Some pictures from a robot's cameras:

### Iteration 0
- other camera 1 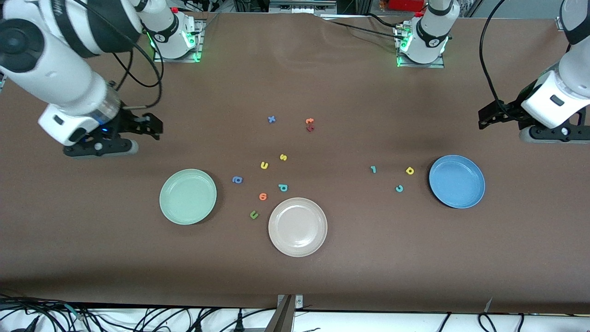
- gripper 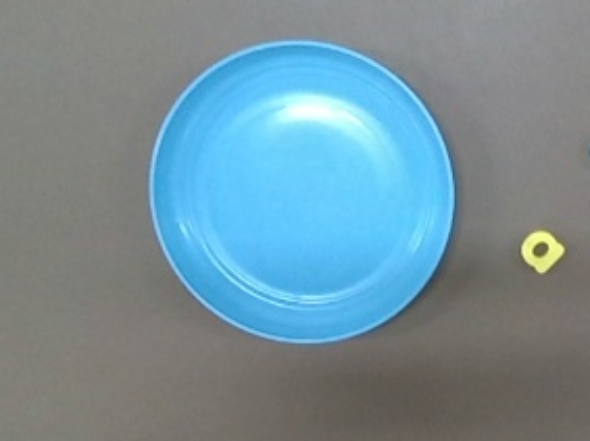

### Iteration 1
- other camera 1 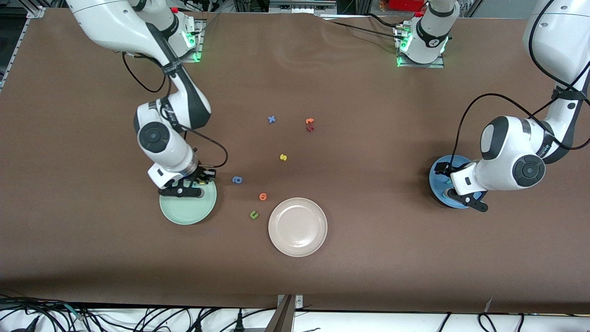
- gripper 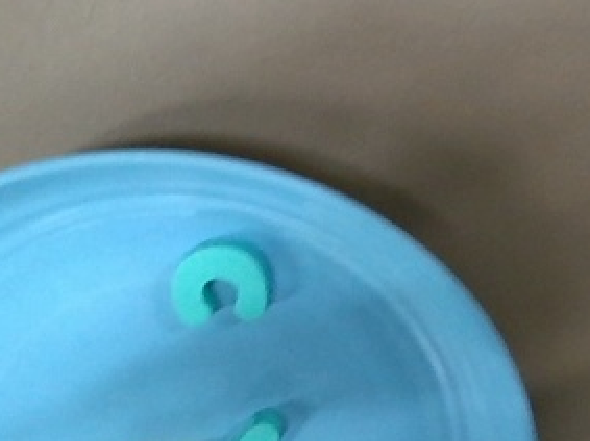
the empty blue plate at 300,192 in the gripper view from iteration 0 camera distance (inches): 21.6
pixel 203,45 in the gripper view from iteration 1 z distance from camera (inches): 8.3
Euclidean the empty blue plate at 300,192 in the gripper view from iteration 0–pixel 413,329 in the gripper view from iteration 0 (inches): 4.8
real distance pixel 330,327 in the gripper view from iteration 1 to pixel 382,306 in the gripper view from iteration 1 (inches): 0.6
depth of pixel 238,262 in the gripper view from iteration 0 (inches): 22.2
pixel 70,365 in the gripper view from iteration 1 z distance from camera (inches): 9.1
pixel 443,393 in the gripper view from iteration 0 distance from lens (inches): 21.9
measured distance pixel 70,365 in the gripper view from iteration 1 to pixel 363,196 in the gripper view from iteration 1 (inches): 3.6
